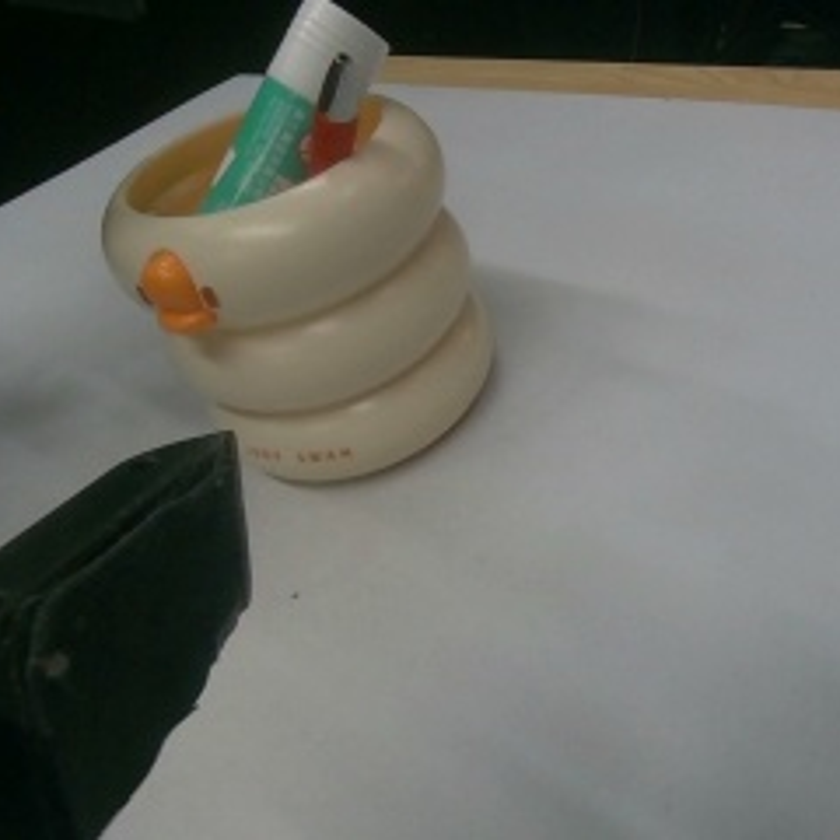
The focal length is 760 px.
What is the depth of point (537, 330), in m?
0.299
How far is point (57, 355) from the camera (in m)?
0.357
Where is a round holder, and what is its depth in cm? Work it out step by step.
Position in the image: (306, 288)
Edges: (167, 332), (467, 248)
Size in the image = sqrt((467 - 167)**2 + (332 - 248)**2) = 312 px
Physical size ~ 9.0 cm
Distance = focal length * physical size / size in the image = 760 * 9.0 / 312 = 21.9 cm
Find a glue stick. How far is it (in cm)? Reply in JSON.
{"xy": [264, 166], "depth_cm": 20.0}
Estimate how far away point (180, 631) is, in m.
0.071
